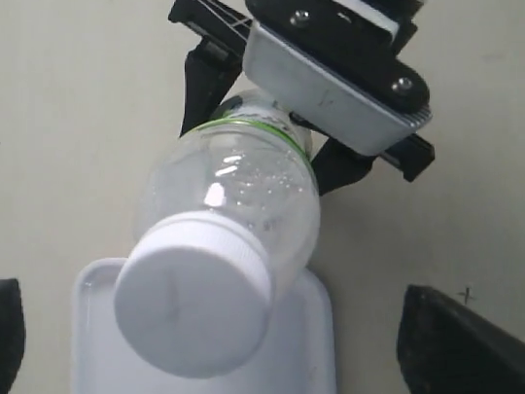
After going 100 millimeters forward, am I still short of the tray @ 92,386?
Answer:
yes
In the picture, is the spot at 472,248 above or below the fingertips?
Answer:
The spot at 472,248 appears above the fingertips in the picture.
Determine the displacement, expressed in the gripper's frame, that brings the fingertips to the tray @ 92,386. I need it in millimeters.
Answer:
The gripper should go 92 millimeters left, 193 millimeters down and 187 millimeters forward.
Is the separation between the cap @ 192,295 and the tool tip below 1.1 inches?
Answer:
yes
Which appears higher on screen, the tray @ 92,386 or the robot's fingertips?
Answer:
In the frame, the robot's fingertips appear higher than the tray @ 92,386.
